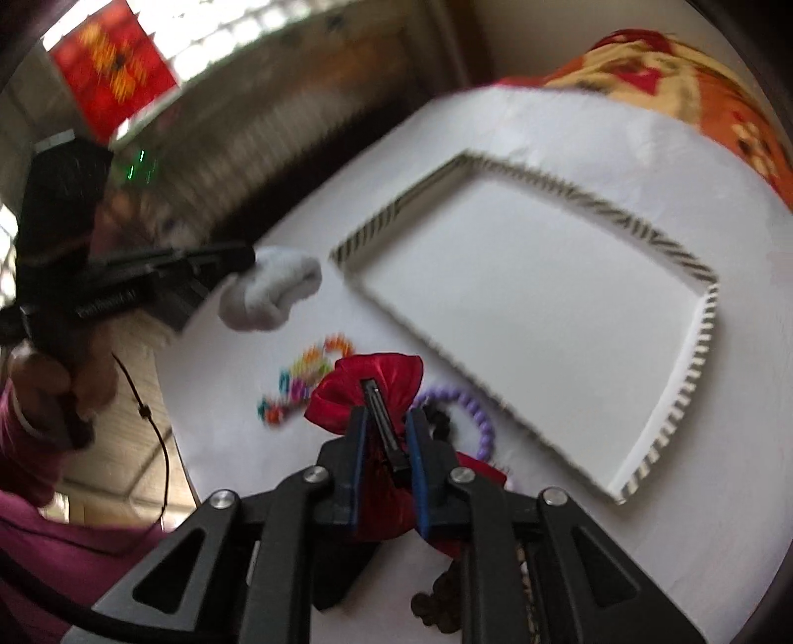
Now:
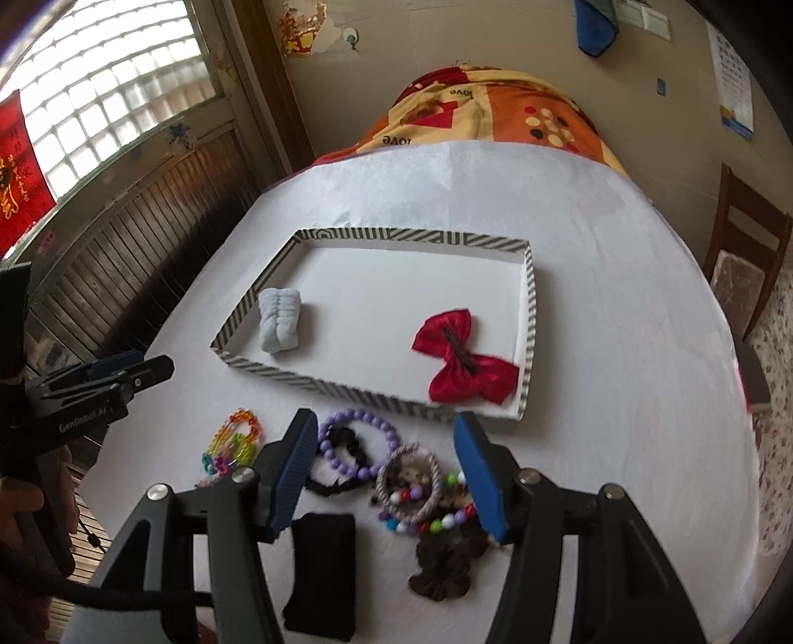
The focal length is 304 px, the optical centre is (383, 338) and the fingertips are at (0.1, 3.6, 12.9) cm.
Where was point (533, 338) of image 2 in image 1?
[682, 408]
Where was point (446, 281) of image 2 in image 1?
[614, 278]
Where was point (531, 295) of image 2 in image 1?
[698, 349]
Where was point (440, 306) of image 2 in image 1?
[598, 308]
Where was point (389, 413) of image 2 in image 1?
[497, 415]
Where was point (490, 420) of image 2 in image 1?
[590, 487]
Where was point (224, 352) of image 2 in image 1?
[343, 266]
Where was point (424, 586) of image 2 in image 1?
[424, 609]
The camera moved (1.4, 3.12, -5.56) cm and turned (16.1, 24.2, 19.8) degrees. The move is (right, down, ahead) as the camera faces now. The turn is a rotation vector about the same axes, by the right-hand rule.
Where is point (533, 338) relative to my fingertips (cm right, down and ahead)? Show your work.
Match in image 1: (682, 408)
Lens distortion: too large to triangulate
Estimated depth ≈ 24.3 cm
Right of the camera ≈ 13.1 cm
Down from the camera ≈ -0.1 cm
From the fingertips = (right, down, depth) − fingertips = (13.1, -0.1, 24.3) − (0.1, 3.6, 12.9) = (13.0, -3.7, 11.4) cm
If I closed now, would that point be between the fingertips? no
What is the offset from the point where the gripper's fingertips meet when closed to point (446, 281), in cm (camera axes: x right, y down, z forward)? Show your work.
Match in image 1: (614, 278)
Lens distortion: too large to triangulate
Estimated depth ≈ 35.2 cm
Right of the camera ≈ 7.5 cm
Down from the camera ≈ -6.8 cm
From the fingertips = (right, down, depth) − fingertips = (7.5, -6.8, 35.2) − (0.1, 3.6, 12.9) = (7.4, -10.4, 22.3) cm
If I closed now, would that point be between the fingertips? no
